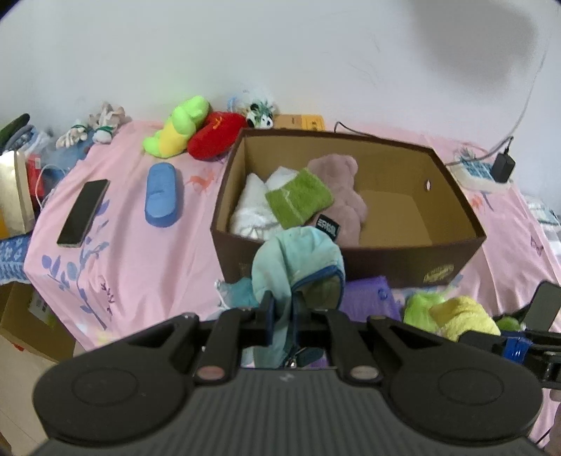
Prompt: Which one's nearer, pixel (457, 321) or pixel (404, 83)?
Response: Pixel (457, 321)

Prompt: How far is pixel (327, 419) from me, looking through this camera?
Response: Approx. 0.045 m

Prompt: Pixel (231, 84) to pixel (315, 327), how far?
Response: Approx. 0.628 m

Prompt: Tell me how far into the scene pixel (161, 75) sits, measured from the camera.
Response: Approx. 0.515 m

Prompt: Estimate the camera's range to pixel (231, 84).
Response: Approx. 0.554 m

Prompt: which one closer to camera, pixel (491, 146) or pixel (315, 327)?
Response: Pixel (315, 327)

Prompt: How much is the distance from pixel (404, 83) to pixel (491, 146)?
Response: Approx. 0.402 m

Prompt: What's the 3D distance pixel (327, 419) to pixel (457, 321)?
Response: Approx. 0.154 m

